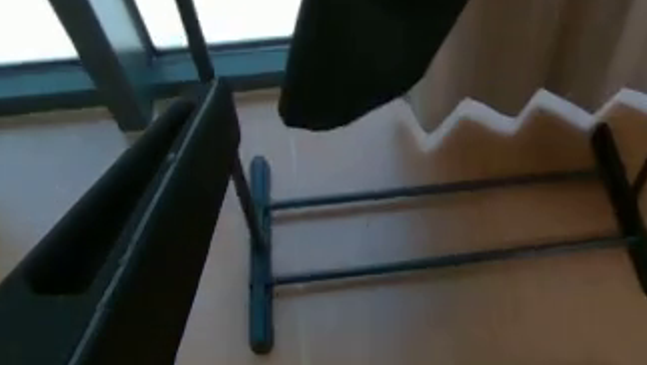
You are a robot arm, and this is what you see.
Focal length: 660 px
In the actual world, the spot at [587, 345] is how far from the spot at [557, 223]?
=> about 0.25 m
Work out whether the spot at [609, 107] or the spot at [587, 345] is the more distant one.
=> the spot at [609, 107]
By how much does the camera's distance to the spot at [91, 165] exceed its distance to the spot at [123, 61]?
=> about 0.26 m
What is the distance between the spot at [495, 155] and the spot at [91, 165], measured point to point?
=> about 0.98 m
Looking at this photo, what's the depth of the spot at [557, 223]?
=> about 1.28 m
Next, the distance between the spot at [123, 61] and the spot at [609, 107].
=> about 1.07 m
